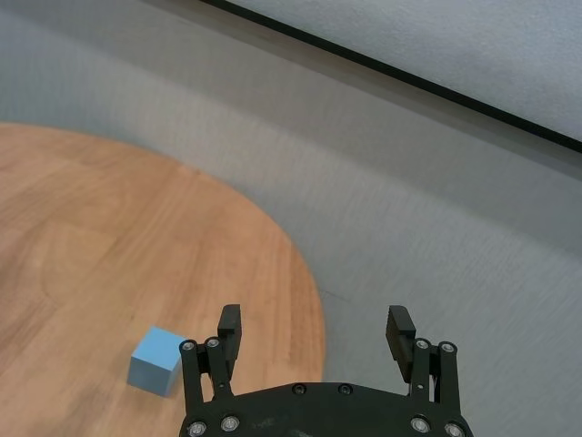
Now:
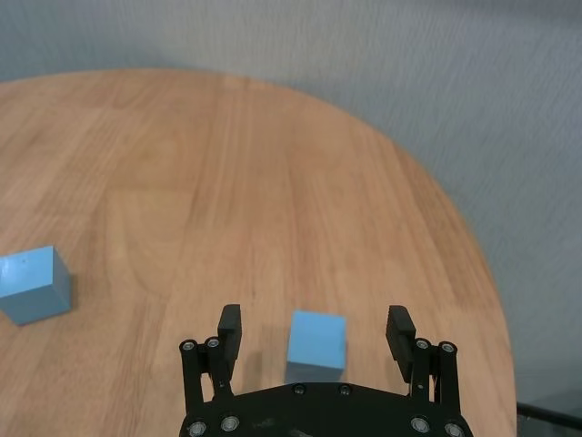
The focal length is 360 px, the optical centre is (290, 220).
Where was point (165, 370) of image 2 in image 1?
[34, 352]
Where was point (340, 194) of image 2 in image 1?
[233, 268]
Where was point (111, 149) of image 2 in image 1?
[65, 191]
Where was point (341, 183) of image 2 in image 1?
[238, 260]
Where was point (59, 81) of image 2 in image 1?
[45, 133]
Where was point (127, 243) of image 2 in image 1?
[47, 259]
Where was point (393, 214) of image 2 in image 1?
[268, 291]
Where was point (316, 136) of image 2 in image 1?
[234, 224]
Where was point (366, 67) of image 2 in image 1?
[289, 186]
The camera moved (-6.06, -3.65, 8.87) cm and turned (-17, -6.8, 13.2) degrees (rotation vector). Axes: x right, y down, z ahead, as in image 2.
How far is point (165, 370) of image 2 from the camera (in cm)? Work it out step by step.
Same point in image 1: (34, 352)
Lens distortion: small
Without the rotation = (34, 352) rotated by (17, 6.8, -13.2) degrees = (129, 278)
Disparity in y = 278 - 370 = -92 px
Pixels from centre = 278 - 220 = 58 px
Depth = (focal length * move down - pixels from centre * move ahead) / disparity = (360 * (-3.65) - 58 * 8.87) / (-92) = (-1314 - 514.46) / (-92) = -1828.46 / (-92) = 19.9 cm
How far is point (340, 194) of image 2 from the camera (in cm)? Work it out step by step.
Same point in image 1: (233, 268)
Lens distortion: small
Without the rotation = (233, 268) rotated by (17, 6.8, -13.2) degrees = (276, 168)
Disparity in x = 276 - 340 = -64 px
Pixels from centre = 276 - 290 = -14 px
Depth = (focal length * move right - pixels from centre * move ahead) / disparity = (360 * (-6.06) - (-14) * 8.87) / (-64) = (-2181.6 - (-124.18)) / (-64) = -2057.42 / (-64) = 32.1 cm
